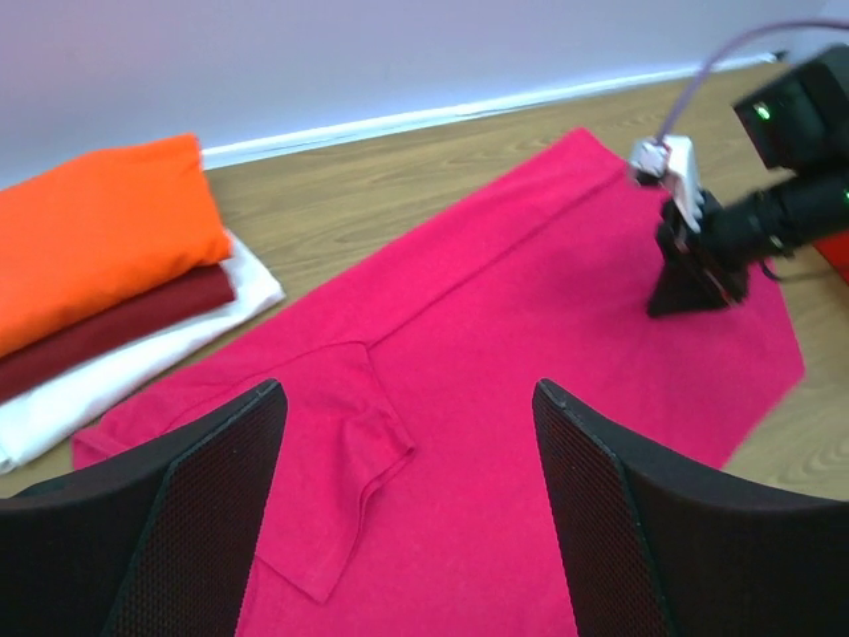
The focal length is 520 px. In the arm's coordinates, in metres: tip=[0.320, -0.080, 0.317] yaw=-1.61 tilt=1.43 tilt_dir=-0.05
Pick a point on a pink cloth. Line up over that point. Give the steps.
Pink cloth: pixel (407, 527)
Going straight down, the gripper lands at: (388, 551)
Gap right in the image ≈ 0.014 m
Gap up in the image ≈ 0.019 m
Image right, in the arm's axes = (cos(yaw), sin(yaw)) = (cos(-1.61), sin(-1.61)) = (-0.039, -0.999)
Image up, in the arm's axes = (-sin(yaw), cos(yaw)) = (0.999, -0.039)
Move = gap right * image right + gap up * image up = 0.014 * (-0.039, -0.999) + 0.019 * (0.999, -0.039) = (0.018, -0.015) m
Goal = tip + move = (0.320, -0.080) + (0.018, -0.015) = (0.338, -0.095) m
Length of the move = sqrt(0.018^2 + (-0.015)^2) = 0.023 m
Lined up before the move (within 0.02 m)? 0.023 >= 0.02, so no
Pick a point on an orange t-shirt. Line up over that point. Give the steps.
Orange t-shirt: pixel (116, 222)
Going straight down, the gripper lands at: (388, 551)
Gap right in the image ≈ -0.236 m
Gap up in the image ≈ 0.235 m
Image right, in the arm's axes = (cos(yaw), sin(yaw)) = (cos(-1.61), sin(-1.61)) = (-0.039, -0.999)
Image up, in the arm's axes = (-sin(yaw), cos(yaw)) = (0.999, -0.039)
Move = gap right * image right + gap up * image up = -0.236 * (-0.039, -0.999) + 0.235 * (0.999, -0.039) = (0.244, 0.227) m
Goal = tip + move = (0.320, -0.080) + (0.244, 0.227) = (0.564, 0.147) m
Length of the move = sqrt(0.244^2 + 0.227^2) = 0.333 m
Lined up before the move (within 0.02 m)? 0.333 >= 0.02, so no
